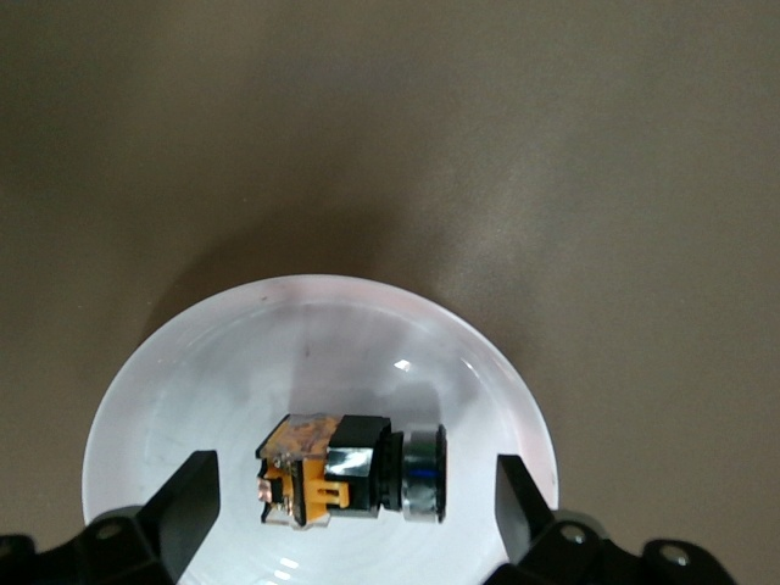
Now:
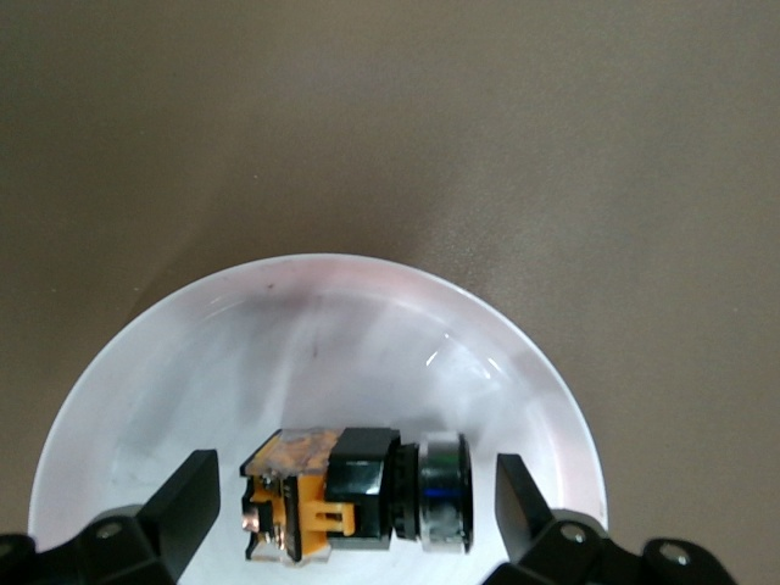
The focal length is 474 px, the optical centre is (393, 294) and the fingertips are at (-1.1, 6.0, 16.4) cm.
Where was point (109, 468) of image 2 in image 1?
[142, 452]
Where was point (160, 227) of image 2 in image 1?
[165, 249]
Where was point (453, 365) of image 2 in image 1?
[428, 360]
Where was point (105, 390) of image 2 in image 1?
[132, 392]
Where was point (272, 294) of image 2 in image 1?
[266, 304]
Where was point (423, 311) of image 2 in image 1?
[400, 316]
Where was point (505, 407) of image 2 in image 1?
[473, 395]
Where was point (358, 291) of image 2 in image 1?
[342, 301]
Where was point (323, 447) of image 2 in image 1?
[324, 434]
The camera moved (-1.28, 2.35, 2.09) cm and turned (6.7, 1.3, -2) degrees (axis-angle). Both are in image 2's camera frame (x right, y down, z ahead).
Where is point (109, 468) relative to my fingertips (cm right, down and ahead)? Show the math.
Match in image 1: (142, 452)
Lens distortion: small
Without the rotation = (142, 452) rotated by (-6.7, -1.3, 2) degrees = (109, 509)
Disparity in y = 509 - 468 = 41 px
Pixels from centre = 509 - 294 = 215 px
Depth = (focal length × move down - pixels from centre × move ahead) / disparity = (474 × 2.35 - 215 × 2.09) / 41 = (1113.9 - 449.35) / 41 = 664.55 / 41 = 16.2 cm
Right of the camera ≈ -9.9 cm
Down from the camera ≈ 6.0 cm
Offset = (right, down, depth) - fingertips = (-9.9, 6.0, 16.2) - (-1.1, 6.0, 16.4) = (-8.8, 0.0, -0.2) cm
Between the fingers? no
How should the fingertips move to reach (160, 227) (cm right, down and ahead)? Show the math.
Match in image 1: (165, 249)
Lens distortion: small
Without the rotation = (165, 249) rotated by (-6.7, -1.3, 2) degrees = (154, 296)
Disparity in y = 296 - 227 = 69 px
Pixels from centre = 296 - 294 = 2 px
Depth = (focal length × move down - pixels from centre × move ahead) / disparity = (474 × 2.35 - 2 × 2.09) / 69 = (1113.9 - 4.18) / 69 = 1109.72 / 69 = 16.1 cm
Right of the camera = (x - centre x) × depth / focal length = (160 - 393) × 16.1 / 474 = -7.9 cm
Down from the camera = (y - centre y) × depth / focal length = (227 - 294) × 16.1 / 474 = -2.3 cm
Offset = (right, down, depth) - fingertips = (-7.9, -2.3, 16.1) - (-1.1, 6.0, 16.4) = (-6.8, -8.3, -0.3) cm
Between the fingers? no
